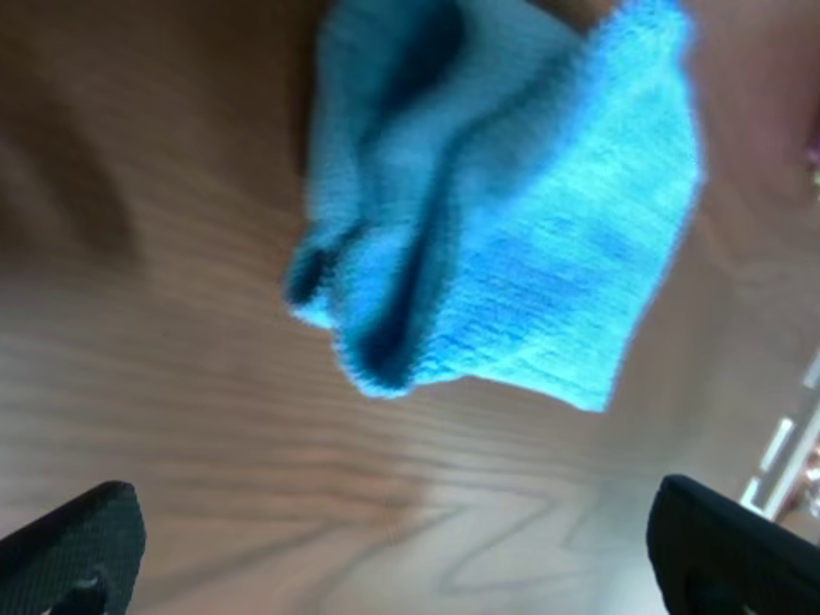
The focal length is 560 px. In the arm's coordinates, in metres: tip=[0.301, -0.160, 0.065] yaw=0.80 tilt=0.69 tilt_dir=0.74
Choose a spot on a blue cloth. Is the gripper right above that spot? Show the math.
Blue cloth: at (504, 156)
Going straight down, the gripper lands at: (196, 326)
Error right in the image ≈ 0.066 m
Error up in the image ≈ 0.044 m
Image right, in the arm's axes = (cos(yaw), sin(yaw)) = (cos(0.80), sin(0.80)) = (0.697, 0.717)
Image up, in the arm's axes = (-sin(yaw), cos(yaw)) = (-0.717, 0.697)
Move = error right · image right + error up · image up = 0.066 · (0.697, 0.717) + 0.044 · (-0.717, 0.697) = (0.014, 0.078) m
New position = tip + move = (0.301, -0.160) + (0.014, 0.078) = (0.315, -0.082) m
Distance to move = √(0.014² + 0.078²) = 0.079 m
Lined up (within 0.02 m)? 0.079 ≥ 0.02, so no
